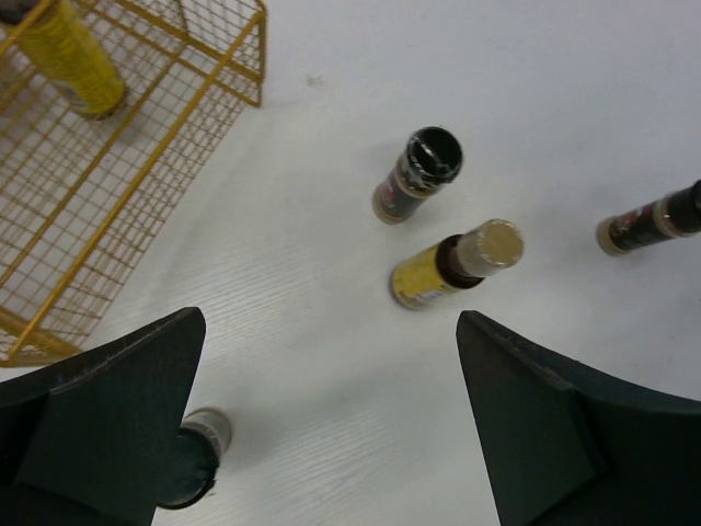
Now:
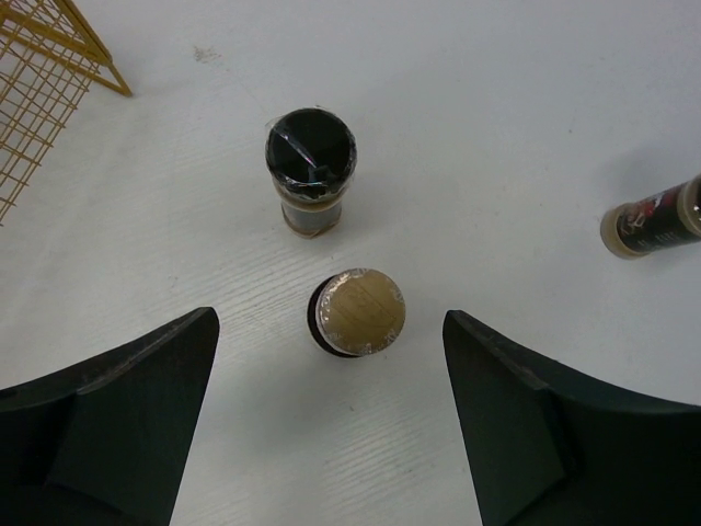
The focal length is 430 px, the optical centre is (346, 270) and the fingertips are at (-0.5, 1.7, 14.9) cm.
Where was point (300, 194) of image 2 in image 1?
[429, 182]
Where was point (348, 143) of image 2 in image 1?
[460, 151]
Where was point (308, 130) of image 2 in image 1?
[437, 141]
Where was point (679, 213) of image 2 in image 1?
[654, 220]
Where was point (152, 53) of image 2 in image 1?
[274, 77]
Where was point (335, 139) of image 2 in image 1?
[452, 148]
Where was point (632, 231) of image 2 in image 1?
[620, 234]
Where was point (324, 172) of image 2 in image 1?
[445, 169]
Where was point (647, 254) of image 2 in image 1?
[630, 252]
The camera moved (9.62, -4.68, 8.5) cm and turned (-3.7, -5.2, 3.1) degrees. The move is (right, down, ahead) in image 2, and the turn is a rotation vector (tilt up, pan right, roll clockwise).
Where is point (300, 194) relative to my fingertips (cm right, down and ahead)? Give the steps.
Match in image 1: (429, 182)
Lens distortion: small
With the camera's turn undone = (429, 182) rotated by (3.7, 5.2, -3.1) degrees = (466, 145)
Shift in x = 466 - 300 = 166 px
Pixels from centre = 466 - 346 = 120 px
Depth = (focal length * move right - pixels from centre * move ahead) / shift = (430 * 9.62 - 120 * 8.5) / 166 = (4136.6 - 1020) / 166 = 3116.6 / 166 = 18.8 cm
Right of the camera = (x - centre x) * depth / focal length = (300 - 346) * 18.8 / 430 = -2.0 cm
Down from the camera = (y - centre y) * depth / focal length = (194 - 270) * 18.8 / 430 = -3.3 cm
From the fingertips = (right, down, depth) - fingertips = (-2.0, -3.3, 18.8) - (-0.5, 1.7, 14.9) = (-1.5, -5.0, 3.9) cm
Would closing now pinch that exact spot? no
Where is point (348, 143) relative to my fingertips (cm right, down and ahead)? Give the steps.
Match in image 1: (460, 151)
Lens distortion: small
With the camera's turn undone = (460, 151) rotated by (3.7, 5.2, -3.1) degrees = (498, 109)
Shift in x = 498 - 348 = 150 px
Pixels from centre = 498 - 346 = 152 px
Depth = (focal length * move right - pixels from centre * move ahead) / shift = (430 * 9.62 - 152 * 8.5) / 150 = (4136.6 - 1292) / 150 = 2844.6 / 150 = 19.0 cm
Right of the camera = (x - centre x) * depth / focal length = (348 - 346) * 19.0 / 430 = 0.1 cm
Down from the camera = (y - centre y) * depth / focal length = (143 - 270) * 19.0 / 430 = -5.6 cm
From the fingertips = (right, down, depth) - fingertips = (0.1, -5.6, 19.0) - (-0.5, 1.7, 14.9) = (0.6, -7.3, 4.1) cm
Would closing now pinch that exact spot? no
